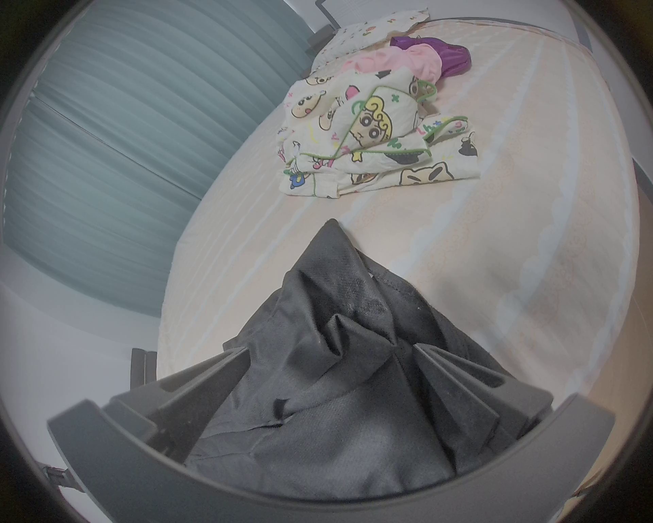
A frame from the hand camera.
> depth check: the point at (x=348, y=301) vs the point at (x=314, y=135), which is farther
the point at (x=314, y=135)
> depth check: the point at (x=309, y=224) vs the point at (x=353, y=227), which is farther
the point at (x=309, y=224)
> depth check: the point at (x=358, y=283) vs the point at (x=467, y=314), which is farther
the point at (x=358, y=283)
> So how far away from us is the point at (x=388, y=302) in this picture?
11.8 cm
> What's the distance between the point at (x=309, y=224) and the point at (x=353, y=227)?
6.2 cm
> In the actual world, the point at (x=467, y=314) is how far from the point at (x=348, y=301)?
8.2 cm
